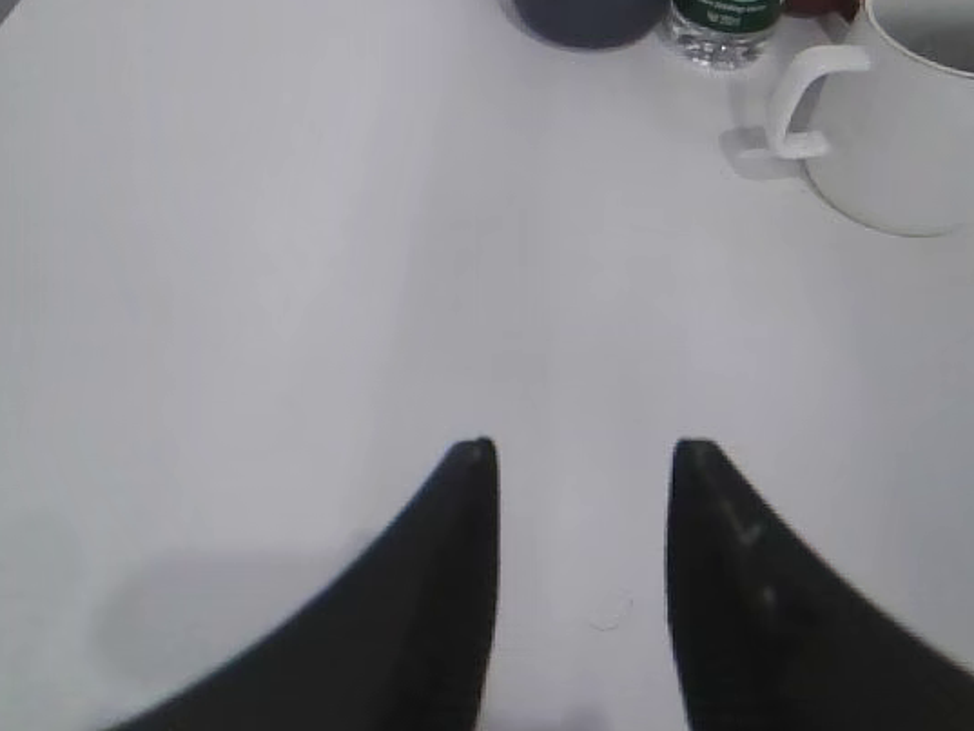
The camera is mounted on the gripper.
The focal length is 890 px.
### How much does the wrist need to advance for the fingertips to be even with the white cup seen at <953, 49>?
Approximately 325 mm

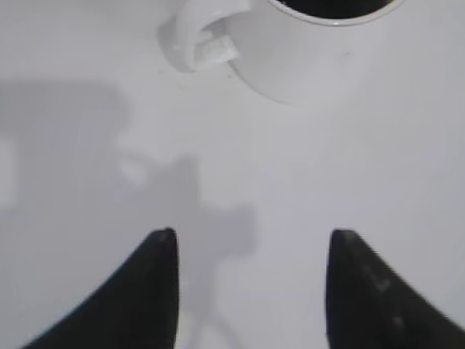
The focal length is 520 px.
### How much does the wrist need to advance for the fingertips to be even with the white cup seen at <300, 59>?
Approximately 140 mm

